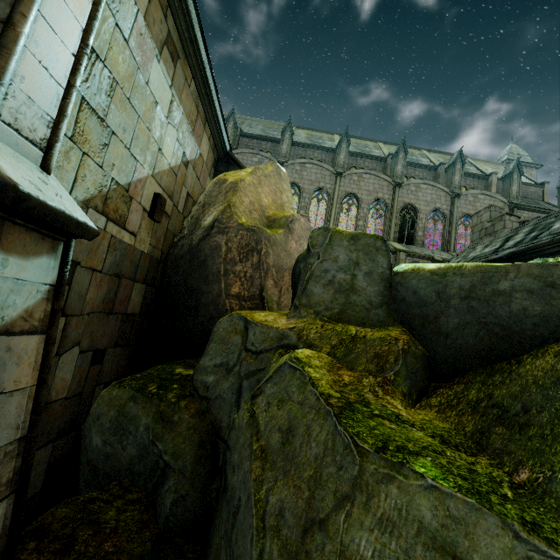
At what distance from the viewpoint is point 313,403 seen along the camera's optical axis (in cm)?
166

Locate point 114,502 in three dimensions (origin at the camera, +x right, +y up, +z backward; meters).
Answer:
(-1.49, -2.00, -2.51)

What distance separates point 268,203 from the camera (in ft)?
20.3

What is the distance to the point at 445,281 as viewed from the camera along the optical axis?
2.49m

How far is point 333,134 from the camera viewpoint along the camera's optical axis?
125 ft

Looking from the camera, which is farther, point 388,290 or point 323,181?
point 323,181

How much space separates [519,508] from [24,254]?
2994mm

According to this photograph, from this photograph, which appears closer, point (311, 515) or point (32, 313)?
point (311, 515)

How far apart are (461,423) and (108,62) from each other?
5.53m

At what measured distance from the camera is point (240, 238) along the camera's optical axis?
476 centimetres

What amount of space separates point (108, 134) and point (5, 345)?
337 cm

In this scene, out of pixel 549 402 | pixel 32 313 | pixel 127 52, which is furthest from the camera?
pixel 127 52

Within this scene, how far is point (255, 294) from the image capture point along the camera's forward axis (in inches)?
177

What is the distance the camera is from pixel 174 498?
2434mm

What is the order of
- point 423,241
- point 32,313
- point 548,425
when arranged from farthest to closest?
1. point 423,241
2. point 32,313
3. point 548,425

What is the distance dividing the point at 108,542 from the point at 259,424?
157 cm

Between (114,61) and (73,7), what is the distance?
1.86 metres

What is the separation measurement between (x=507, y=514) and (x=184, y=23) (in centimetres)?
741

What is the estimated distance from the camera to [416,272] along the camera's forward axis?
8.98 ft

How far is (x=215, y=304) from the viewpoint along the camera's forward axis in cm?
441

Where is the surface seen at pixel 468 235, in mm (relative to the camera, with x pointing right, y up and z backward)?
(23465, 5499, -34844)

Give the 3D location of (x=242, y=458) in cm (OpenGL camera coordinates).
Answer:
(-27, -130, -205)

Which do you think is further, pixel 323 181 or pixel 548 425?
pixel 323 181
